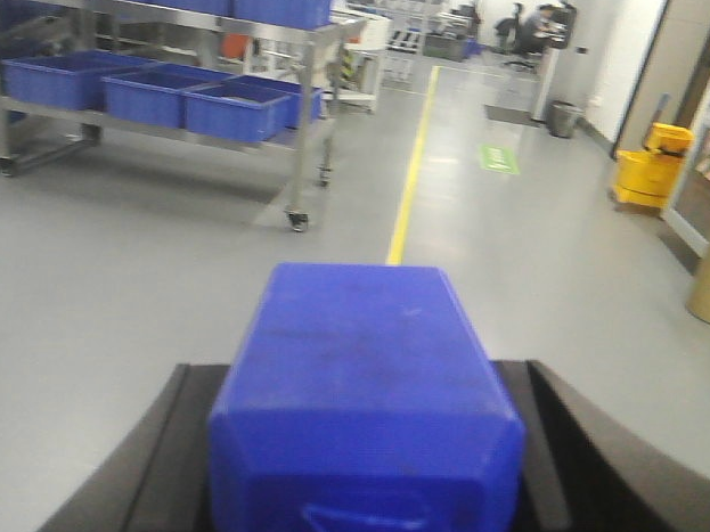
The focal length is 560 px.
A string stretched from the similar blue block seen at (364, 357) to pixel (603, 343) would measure 2.13 meters.
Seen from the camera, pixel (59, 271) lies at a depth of 1.99 meters.
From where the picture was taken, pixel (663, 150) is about 3.04 meters away.
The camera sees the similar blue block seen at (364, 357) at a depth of 0.09 meters.
